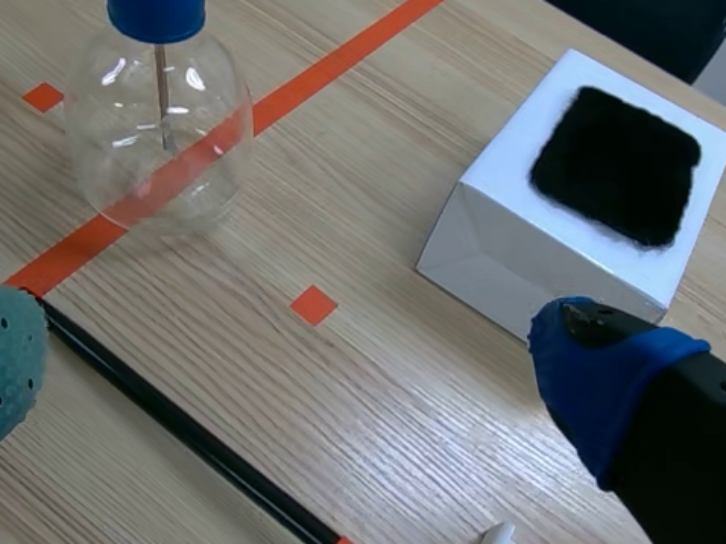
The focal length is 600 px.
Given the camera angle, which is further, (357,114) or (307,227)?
(357,114)

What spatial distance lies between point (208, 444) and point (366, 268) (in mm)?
136

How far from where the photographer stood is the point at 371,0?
19.27 inches

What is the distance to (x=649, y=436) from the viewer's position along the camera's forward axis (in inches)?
3.33

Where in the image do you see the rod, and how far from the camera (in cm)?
[224, 458], 26.4 cm

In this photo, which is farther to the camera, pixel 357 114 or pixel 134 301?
pixel 357 114

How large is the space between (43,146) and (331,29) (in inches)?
8.99

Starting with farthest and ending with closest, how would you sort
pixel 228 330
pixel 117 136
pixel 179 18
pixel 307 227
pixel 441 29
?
pixel 441 29
pixel 307 227
pixel 228 330
pixel 117 136
pixel 179 18

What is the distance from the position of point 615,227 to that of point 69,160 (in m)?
0.301

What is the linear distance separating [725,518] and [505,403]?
0.253m

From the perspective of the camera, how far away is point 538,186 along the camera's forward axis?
29.8cm

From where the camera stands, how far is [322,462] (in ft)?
0.923

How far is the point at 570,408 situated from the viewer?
100 mm

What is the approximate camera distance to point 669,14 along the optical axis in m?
0.541

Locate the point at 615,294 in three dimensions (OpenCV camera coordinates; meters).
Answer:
(0.119, 0.010, 0.282)

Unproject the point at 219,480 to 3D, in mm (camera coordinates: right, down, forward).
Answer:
(-66, 96, 267)

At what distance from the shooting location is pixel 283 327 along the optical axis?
31.6cm

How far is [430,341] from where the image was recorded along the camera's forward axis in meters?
0.330
